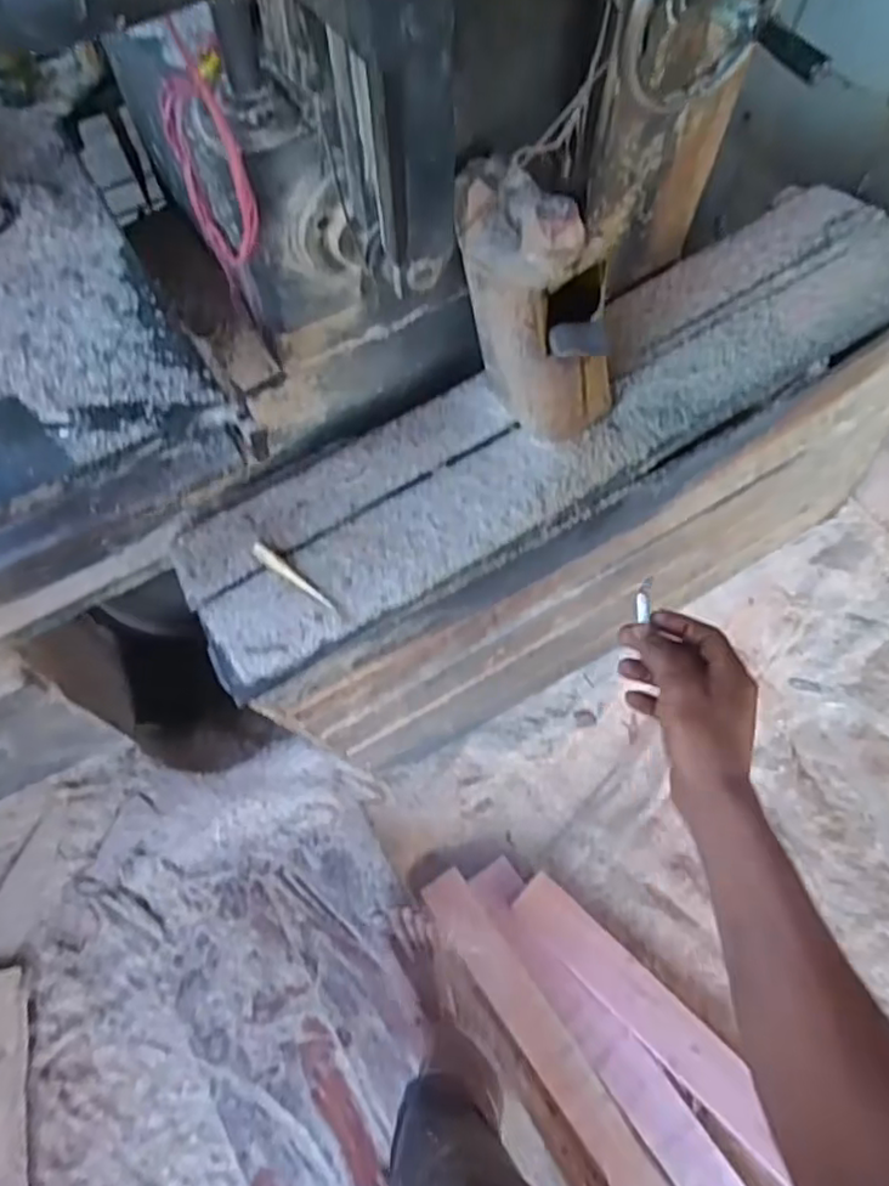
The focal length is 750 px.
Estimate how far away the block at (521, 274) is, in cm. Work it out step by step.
Endpoints: (504, 159), (554, 443)
True size ≈ 33.4 cm
Size in the image = √((554 - 504)² + (443 - 159)²) = 288 px
Depth = focal length × true size / size in the image = 750 × 33.4 / 288 = 87.0 cm
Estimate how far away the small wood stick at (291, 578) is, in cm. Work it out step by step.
Endpoints: (253, 542), (334, 611)
True size ≈ 13.0 cm
Size in the image = √((334 - 253)² + (611 - 542)²) = 106 px
Depth = focal length × true size / size in the image = 750 × 13.0 / 106 = 92.0 cm
